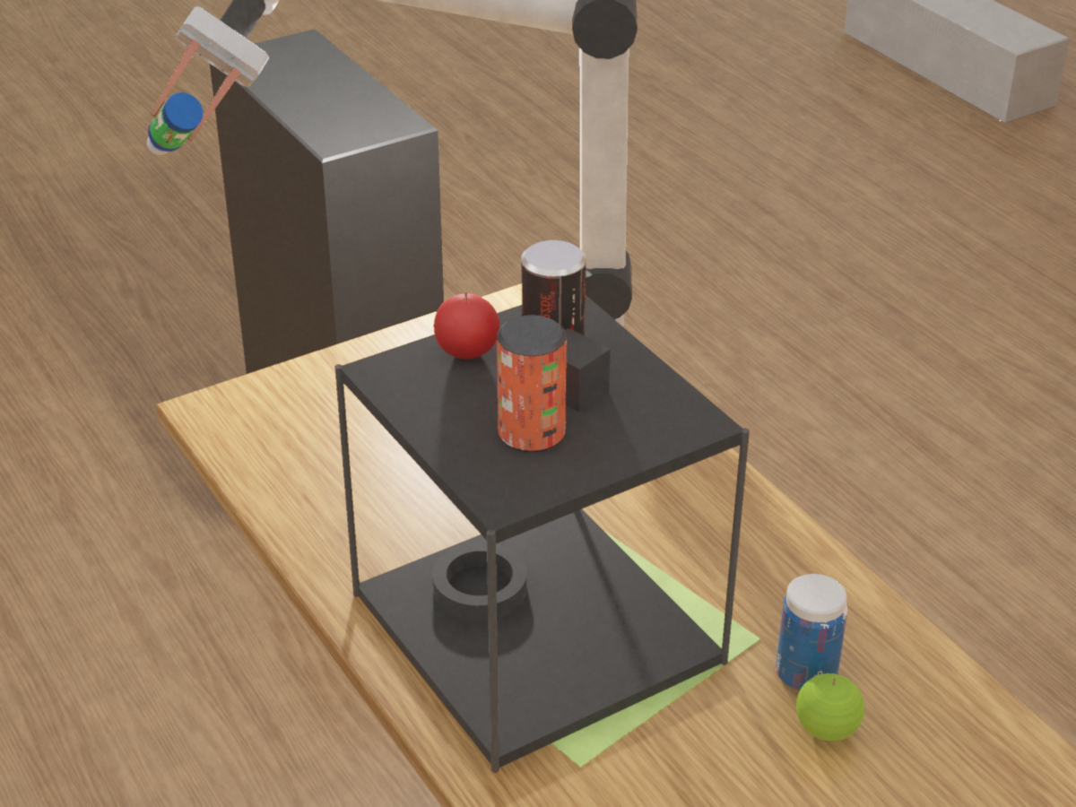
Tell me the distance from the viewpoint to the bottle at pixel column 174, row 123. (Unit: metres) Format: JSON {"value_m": 2.11}
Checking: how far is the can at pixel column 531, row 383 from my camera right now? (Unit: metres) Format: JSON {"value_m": 1.66}
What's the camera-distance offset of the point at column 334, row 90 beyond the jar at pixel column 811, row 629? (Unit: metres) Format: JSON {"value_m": 1.22}
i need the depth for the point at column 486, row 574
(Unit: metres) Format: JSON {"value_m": 2.02}
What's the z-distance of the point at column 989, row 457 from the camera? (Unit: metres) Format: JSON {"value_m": 3.67}
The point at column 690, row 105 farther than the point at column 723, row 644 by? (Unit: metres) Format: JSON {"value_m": 3.06}
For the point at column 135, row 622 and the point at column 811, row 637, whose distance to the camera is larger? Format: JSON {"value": "point at column 135, row 622"}
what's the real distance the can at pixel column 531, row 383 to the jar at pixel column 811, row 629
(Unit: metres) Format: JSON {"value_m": 0.43}
